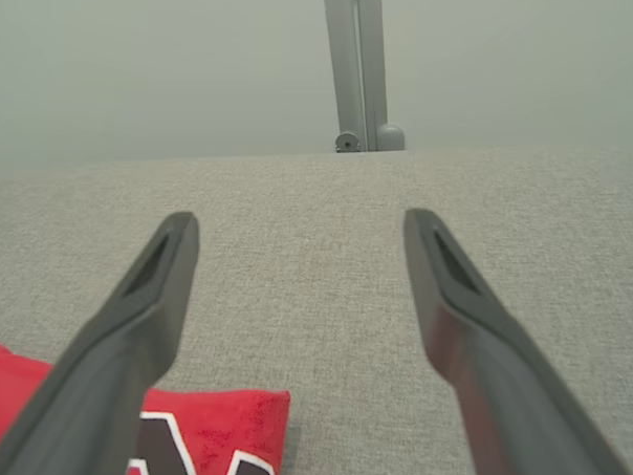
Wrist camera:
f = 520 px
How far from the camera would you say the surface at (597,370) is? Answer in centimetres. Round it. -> The depth is 23 cm.
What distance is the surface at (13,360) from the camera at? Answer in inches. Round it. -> Looks like 10 in.
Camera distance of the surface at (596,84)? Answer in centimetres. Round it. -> 57 cm from the camera.
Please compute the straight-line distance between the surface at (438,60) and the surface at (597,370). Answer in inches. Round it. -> Straight line: 17 in.
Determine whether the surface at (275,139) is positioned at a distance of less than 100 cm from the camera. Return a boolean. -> true
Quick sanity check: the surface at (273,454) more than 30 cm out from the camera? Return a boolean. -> false
